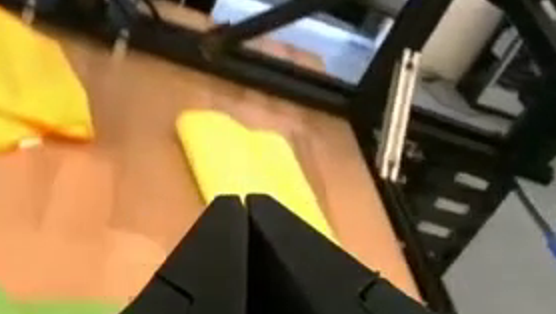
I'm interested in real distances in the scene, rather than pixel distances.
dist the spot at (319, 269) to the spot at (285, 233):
1.2 centimetres.
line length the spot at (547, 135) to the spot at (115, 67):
64.0 centimetres.
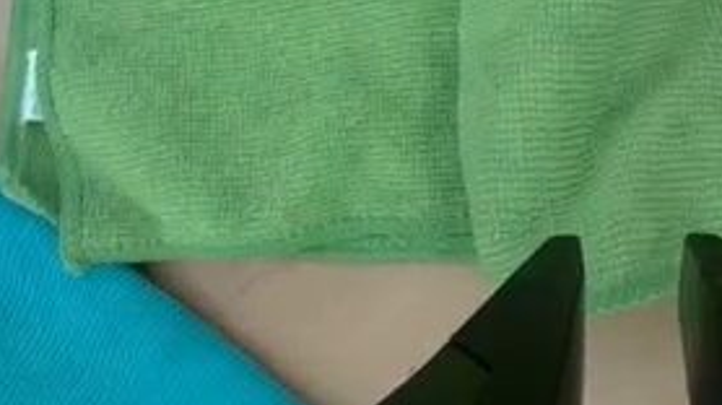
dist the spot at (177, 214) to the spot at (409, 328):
6.9 centimetres.
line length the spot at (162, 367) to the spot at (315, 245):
5.0 centimetres.
